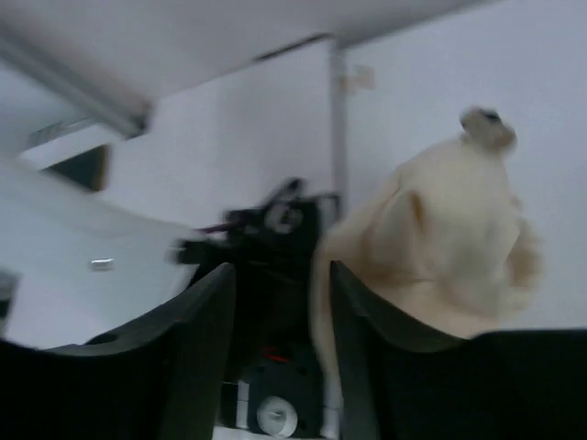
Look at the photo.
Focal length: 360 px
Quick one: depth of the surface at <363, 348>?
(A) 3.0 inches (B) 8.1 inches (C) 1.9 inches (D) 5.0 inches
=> A
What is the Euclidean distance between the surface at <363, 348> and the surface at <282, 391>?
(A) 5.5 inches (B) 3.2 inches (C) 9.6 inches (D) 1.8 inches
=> C
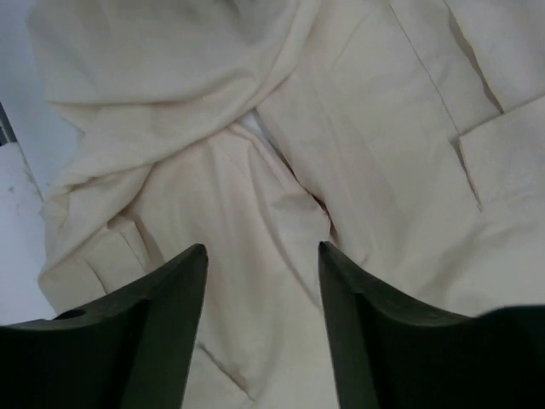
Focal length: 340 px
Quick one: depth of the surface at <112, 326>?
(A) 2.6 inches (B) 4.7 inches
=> A
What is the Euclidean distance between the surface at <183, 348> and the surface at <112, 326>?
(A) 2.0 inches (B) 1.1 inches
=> A
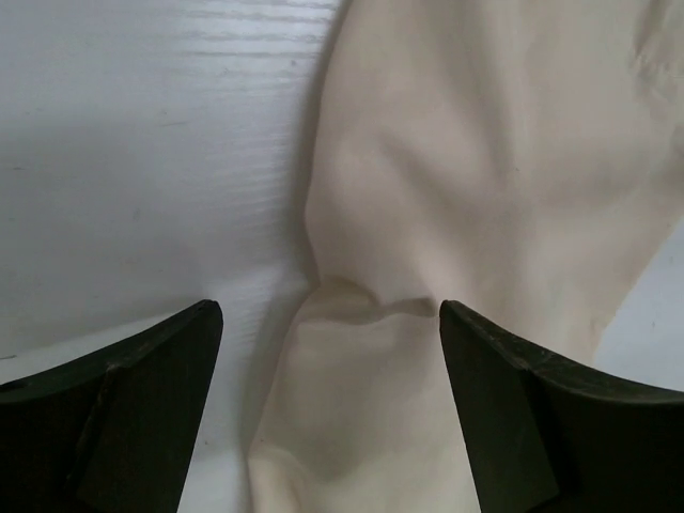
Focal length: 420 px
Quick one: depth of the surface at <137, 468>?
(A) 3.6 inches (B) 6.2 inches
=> A
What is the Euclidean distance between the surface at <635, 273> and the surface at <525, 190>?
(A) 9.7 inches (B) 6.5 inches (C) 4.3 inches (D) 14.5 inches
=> C
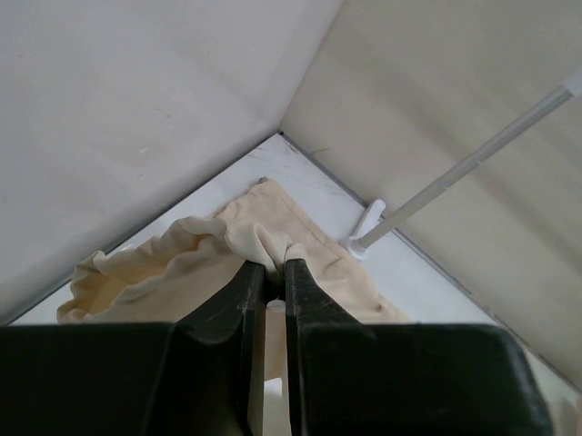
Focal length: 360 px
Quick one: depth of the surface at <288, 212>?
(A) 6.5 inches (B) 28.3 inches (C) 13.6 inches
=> B
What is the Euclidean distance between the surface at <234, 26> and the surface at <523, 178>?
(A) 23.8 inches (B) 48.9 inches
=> A
